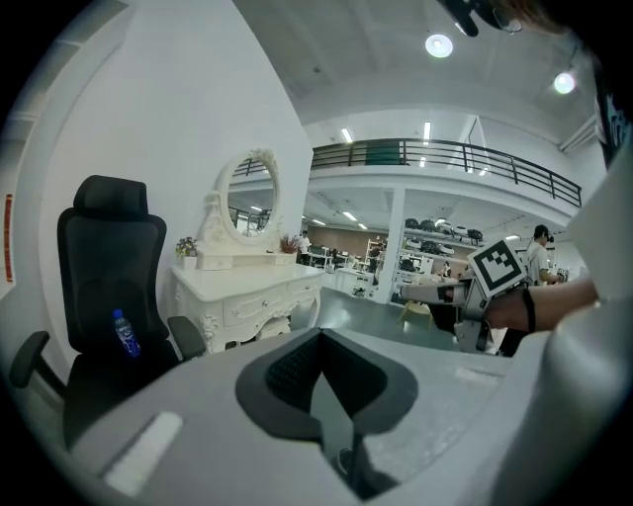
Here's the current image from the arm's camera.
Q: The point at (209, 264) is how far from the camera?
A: roughly 24.8 inches
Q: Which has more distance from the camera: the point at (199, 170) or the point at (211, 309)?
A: the point at (199, 170)
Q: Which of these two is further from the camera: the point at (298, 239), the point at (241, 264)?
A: the point at (298, 239)
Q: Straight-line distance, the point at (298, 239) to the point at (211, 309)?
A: roughly 38.7 inches
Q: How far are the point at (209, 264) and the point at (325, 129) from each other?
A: roughly 190.3 inches
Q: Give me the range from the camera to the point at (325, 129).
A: roughly 142.6 inches
